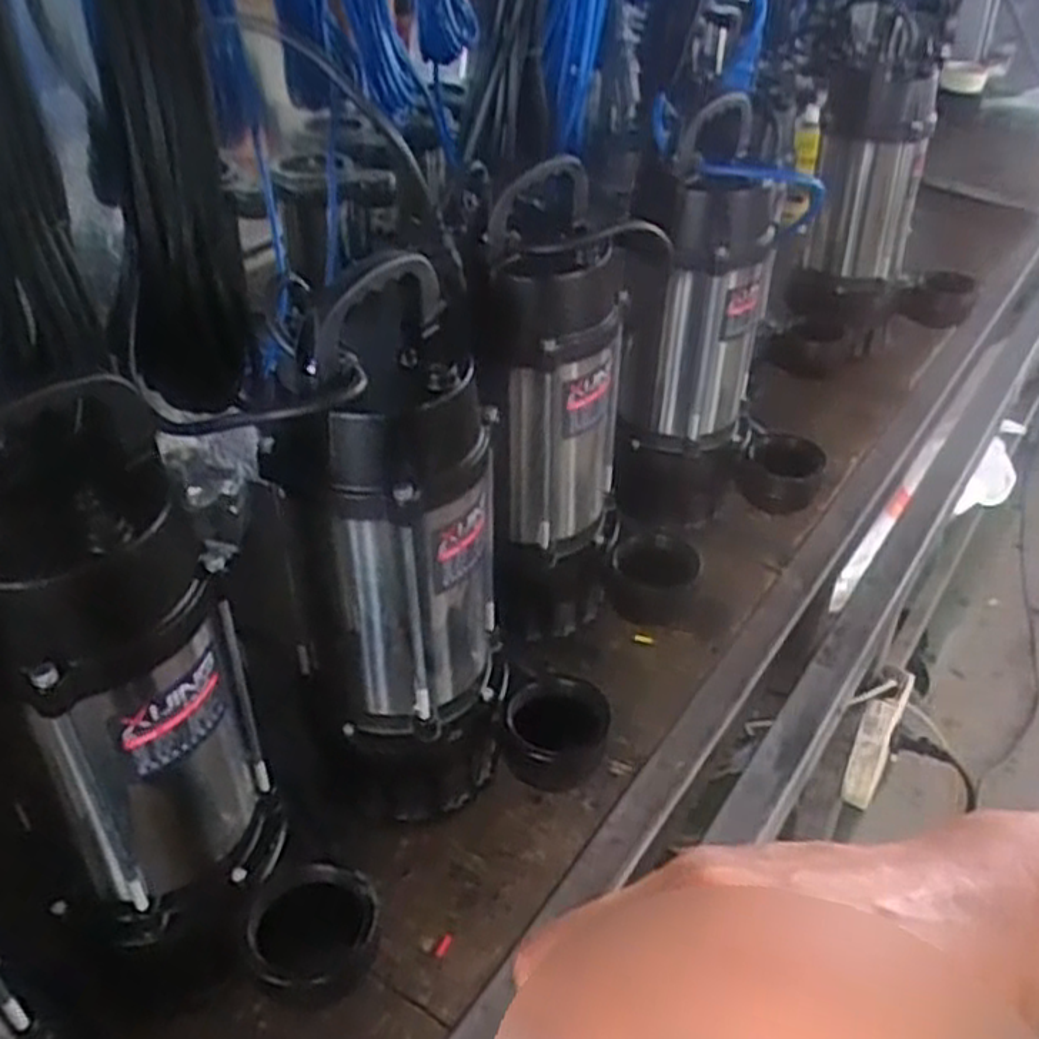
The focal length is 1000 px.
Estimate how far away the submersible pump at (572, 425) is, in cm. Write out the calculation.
Endpoints: (587, 175), (506, 625)
Physical size ~ 35.0 cm
Apparent size = sqrt((587 - 506)**2 + (625 - 175)**2) = 457 px
Depth = focal length * physical size / apparent size = 1000 * 35.0 / 457 = 76.6 cm
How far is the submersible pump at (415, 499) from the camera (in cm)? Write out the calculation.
Endpoints: (401, 248), (401, 818)
Physical size ~ 36.6 cm
Apparent size = 818 - 248 = 570 px
Depth = focal length * physical size / apparent size = 1000 * 36.6 / 570 = 64.2 cm
